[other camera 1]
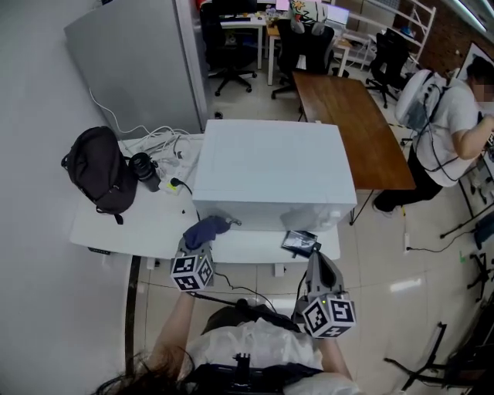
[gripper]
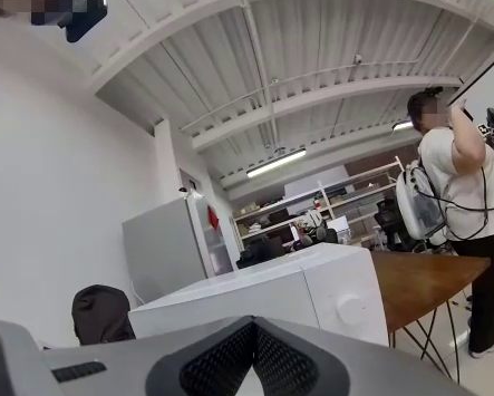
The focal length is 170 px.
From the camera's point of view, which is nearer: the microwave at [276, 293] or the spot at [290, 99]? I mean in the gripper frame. the microwave at [276, 293]
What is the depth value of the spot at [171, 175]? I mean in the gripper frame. 6 ft
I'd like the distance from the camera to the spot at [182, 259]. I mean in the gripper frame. 3 ft
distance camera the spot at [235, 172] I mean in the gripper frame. 13 ft
